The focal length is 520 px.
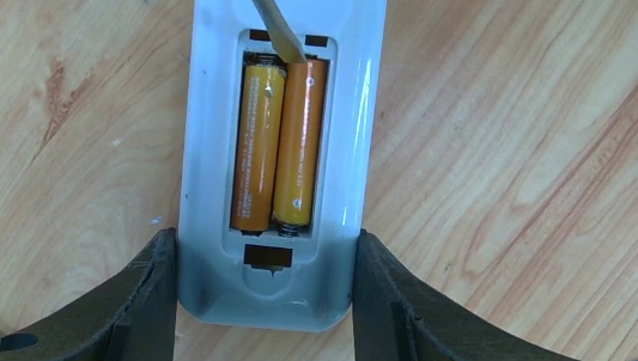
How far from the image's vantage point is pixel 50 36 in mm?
139

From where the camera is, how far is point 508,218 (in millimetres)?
161

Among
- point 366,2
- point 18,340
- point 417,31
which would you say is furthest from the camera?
point 417,31

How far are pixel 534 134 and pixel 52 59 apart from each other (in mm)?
141

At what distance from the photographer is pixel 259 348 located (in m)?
0.157

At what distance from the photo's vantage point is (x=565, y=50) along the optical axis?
156mm

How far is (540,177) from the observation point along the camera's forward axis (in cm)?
16.0

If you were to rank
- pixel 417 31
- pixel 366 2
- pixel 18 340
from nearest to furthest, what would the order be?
pixel 18 340 → pixel 366 2 → pixel 417 31

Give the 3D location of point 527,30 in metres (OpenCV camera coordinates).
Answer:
(0.059, -0.043, 0.154)

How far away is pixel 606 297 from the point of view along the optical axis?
0.167m

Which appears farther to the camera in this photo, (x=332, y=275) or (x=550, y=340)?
(x=550, y=340)

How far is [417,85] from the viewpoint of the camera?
152 millimetres

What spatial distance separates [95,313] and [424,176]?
0.102 meters

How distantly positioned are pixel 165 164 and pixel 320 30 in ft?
0.192

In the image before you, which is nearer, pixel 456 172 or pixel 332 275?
pixel 332 275

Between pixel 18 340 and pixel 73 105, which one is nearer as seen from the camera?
pixel 18 340

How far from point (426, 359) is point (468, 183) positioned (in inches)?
3.56

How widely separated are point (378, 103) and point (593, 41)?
0.065 metres

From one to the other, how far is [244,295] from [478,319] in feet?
0.205

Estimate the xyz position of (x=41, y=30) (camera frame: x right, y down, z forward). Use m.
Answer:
(-0.078, -0.042, 0.138)

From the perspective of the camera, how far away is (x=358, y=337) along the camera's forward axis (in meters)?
0.128

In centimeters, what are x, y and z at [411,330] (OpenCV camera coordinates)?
(1.5, 2.5, 8.6)

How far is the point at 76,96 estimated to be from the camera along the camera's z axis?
141 mm
